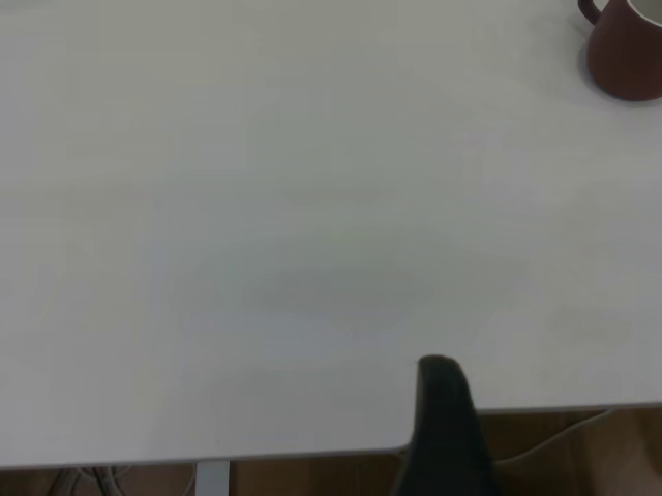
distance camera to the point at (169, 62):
58.7 centimetres
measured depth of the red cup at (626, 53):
53.2 centimetres
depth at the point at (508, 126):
56.1 centimetres
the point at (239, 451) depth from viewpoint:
44.7 centimetres
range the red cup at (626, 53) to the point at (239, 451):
44.3 centimetres
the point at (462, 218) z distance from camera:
52.4 centimetres
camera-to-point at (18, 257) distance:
50.8 centimetres
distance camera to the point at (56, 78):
57.9 centimetres
